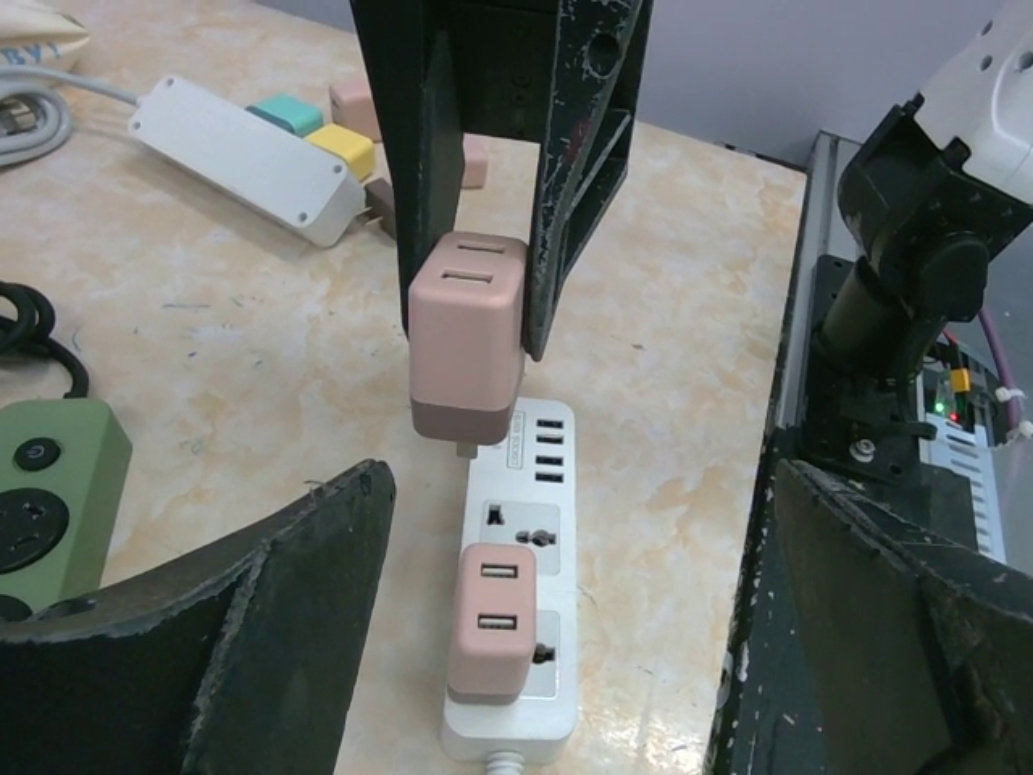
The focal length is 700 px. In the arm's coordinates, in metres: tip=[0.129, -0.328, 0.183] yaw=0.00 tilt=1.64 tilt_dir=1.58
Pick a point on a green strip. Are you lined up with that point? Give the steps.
Green strip: at (15, 517)
Spot straight below the gripper: (532, 689)
Gap right in the picture ≈ -0.199 m
Gap up in the picture ≈ 0.056 m
Picture right, in the arm's axes = (cos(yaw), sin(yaw)) = (cos(0.00), sin(0.00)) = (1.000, 0.000)
Picture up, in the arm's axes = (-sin(yaw), cos(yaw)) = (0.000, 1.000)
Move = gap right × picture right + gap up × picture up = -0.199 × (1.000, 0.000) + 0.056 × (0.000, 1.000) = (-0.199, 0.056) m
Target = tip + move = (0.129, -0.328) + (-0.199, 0.056) = (-0.070, -0.272) m
Distance to move = √((-0.199)² + 0.056²) = 0.207 m
Lined up (within 0.02 m)? 0.207 ≥ 0.02, so no
